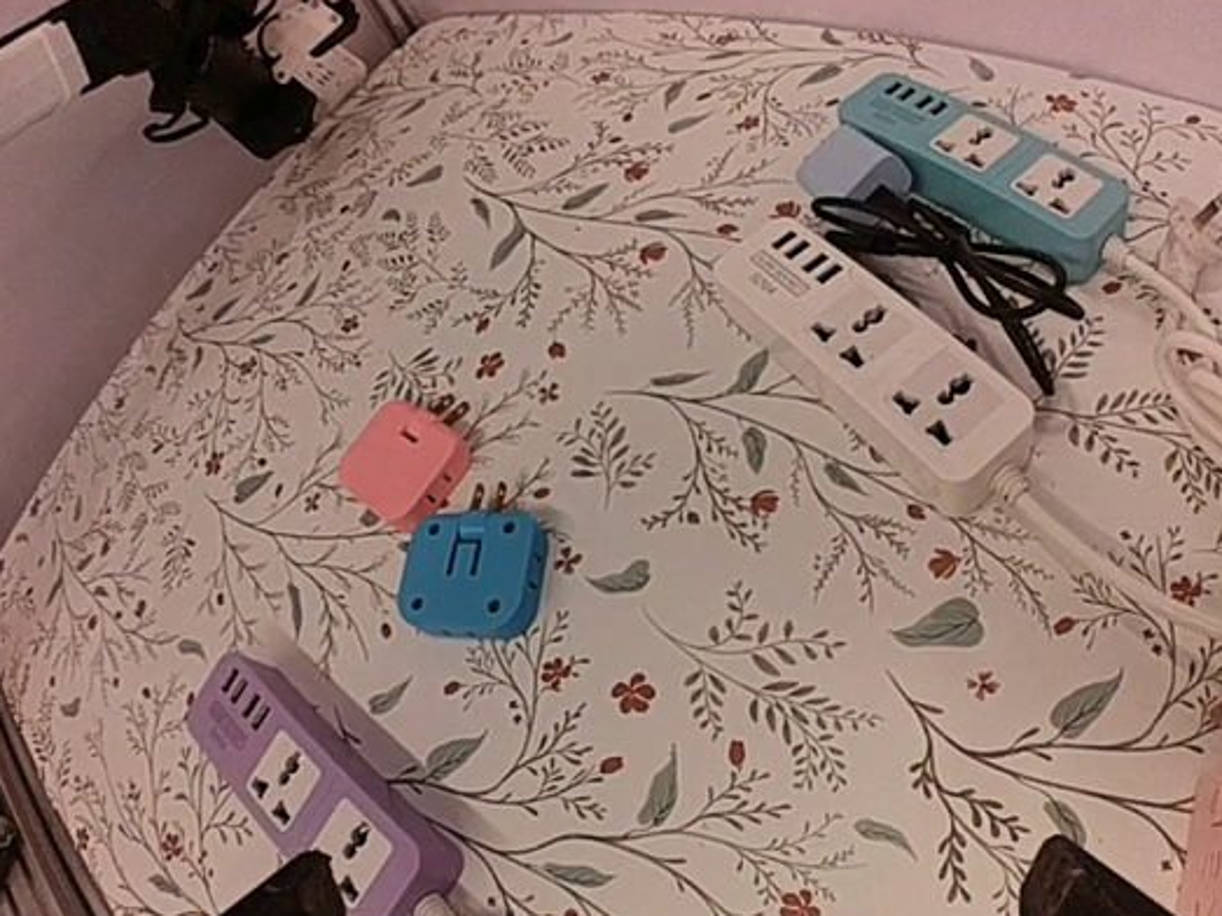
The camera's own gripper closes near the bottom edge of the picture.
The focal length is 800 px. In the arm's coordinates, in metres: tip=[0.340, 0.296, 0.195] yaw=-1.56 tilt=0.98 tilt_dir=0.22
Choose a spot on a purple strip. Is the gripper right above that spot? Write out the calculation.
Purple strip: pixel (321, 788)
Where the gripper would land: (842, 895)
Offset right in the picture ≈ -0.203 m
Offset up in the picture ≈ 0.041 m
Picture right, in the arm's axes = (cos(yaw), sin(yaw)) = (cos(-1.56), sin(-1.56)) = (0.011, -1.000)
Picture up, in the arm's axes = (-sin(yaw), cos(yaw)) = (1.000, 0.011)
Move = offset right · picture right + offset up · picture up = -0.203 · (0.011, -1.000) + 0.041 · (1.000, 0.011) = (0.039, 0.203) m
Goal = tip + move = (0.340, 0.296) + (0.039, 0.203) = (0.379, 0.499) m
Length of the move = √(0.039² + 0.203²) = 0.207 m
Lined up (within 0.02 m)? 0.207 ≥ 0.02, so no
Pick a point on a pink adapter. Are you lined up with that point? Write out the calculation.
Pink adapter: pixel (414, 461)
Where the gripper would land: (842, 895)
Offset right in the picture ≈ -0.182 m
Offset up in the picture ≈ 0.201 m
Picture right, in the arm's axes = (cos(yaw), sin(yaw)) = (cos(-1.56), sin(-1.56)) = (0.011, -1.000)
Picture up, in the arm's axes = (-sin(yaw), cos(yaw)) = (1.000, 0.011)
Move = offset right · picture right + offset up · picture up = -0.182 · (0.011, -1.000) + 0.201 · (1.000, 0.011) = (0.199, 0.184) m
Goal = tip + move = (0.340, 0.296) + (0.199, 0.184) = (0.539, 0.480) m
Length of the move = √(0.199² + 0.184²) = 0.271 m
Lined up (within 0.02 m)? 0.271 ≥ 0.02, so no
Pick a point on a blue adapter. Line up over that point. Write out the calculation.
Blue adapter: pixel (475, 573)
Where the gripper would land: (842, 895)
Offset right in the picture ≈ -0.143 m
Offset up in the picture ≈ 0.138 m
Picture right, in the arm's axes = (cos(yaw), sin(yaw)) = (cos(-1.56), sin(-1.56)) = (0.011, -1.000)
Picture up, in the arm's axes = (-sin(yaw), cos(yaw)) = (1.000, 0.011)
Move = offset right · picture right + offset up · picture up = -0.143 · (0.011, -1.000) + 0.138 · (1.000, 0.011) = (0.136, 0.145) m
Goal = tip + move = (0.340, 0.296) + (0.136, 0.145) = (0.476, 0.441) m
Length of the move = √(0.136² + 0.145²) = 0.199 m
Already lined up (within 0.02 m)? 0.199 ≥ 0.02, so no
